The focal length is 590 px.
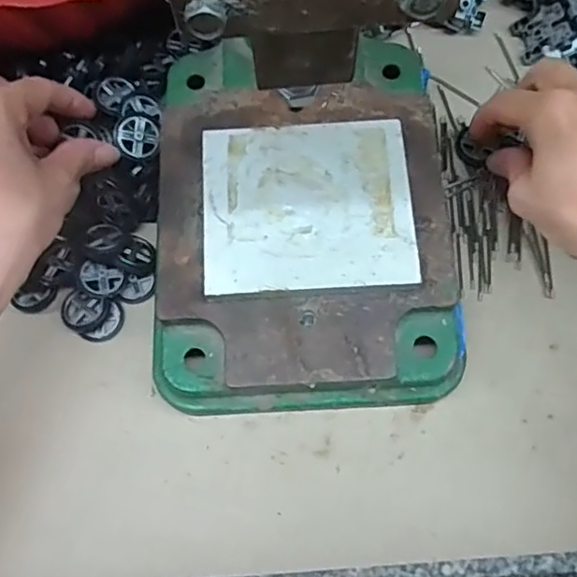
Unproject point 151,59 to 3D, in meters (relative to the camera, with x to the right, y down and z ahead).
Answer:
(-0.086, -0.145, 0.371)

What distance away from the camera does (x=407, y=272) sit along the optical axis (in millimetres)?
290

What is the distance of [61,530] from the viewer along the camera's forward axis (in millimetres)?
308

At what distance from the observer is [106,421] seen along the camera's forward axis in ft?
1.060

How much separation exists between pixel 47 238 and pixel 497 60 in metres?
0.304

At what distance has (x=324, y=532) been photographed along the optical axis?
0.996 feet

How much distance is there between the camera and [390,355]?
290mm

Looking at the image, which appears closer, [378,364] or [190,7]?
[190,7]

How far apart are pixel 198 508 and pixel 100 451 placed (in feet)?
0.199

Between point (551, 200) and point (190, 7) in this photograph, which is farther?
point (551, 200)

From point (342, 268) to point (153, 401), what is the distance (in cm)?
12.8

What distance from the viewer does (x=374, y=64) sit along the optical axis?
0.358m

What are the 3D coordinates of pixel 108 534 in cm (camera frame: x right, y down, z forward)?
(-9.2, 12.6, 30.7)

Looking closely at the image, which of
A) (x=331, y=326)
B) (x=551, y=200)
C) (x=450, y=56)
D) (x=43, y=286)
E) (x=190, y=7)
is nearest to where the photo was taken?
(x=190, y=7)

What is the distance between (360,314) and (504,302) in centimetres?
9.7

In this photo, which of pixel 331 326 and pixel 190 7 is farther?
pixel 331 326

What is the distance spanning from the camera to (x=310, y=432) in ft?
1.043

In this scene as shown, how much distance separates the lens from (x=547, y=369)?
1.064 ft

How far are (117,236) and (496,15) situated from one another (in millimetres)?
291

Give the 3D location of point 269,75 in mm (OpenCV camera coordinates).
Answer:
(-6, -68, 186)

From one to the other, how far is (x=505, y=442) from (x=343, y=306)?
4.54 inches

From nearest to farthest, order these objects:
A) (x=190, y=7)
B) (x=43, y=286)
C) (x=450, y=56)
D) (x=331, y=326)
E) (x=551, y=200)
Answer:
(x=190, y=7) < (x=551, y=200) < (x=331, y=326) < (x=43, y=286) < (x=450, y=56)

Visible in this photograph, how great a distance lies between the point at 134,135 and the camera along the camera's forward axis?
0.342 metres
